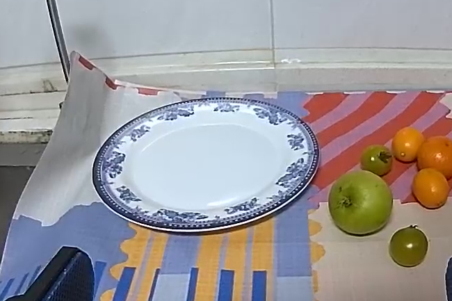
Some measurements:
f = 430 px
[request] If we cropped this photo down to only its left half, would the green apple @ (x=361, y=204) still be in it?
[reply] no
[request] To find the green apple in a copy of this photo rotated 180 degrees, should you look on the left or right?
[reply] left
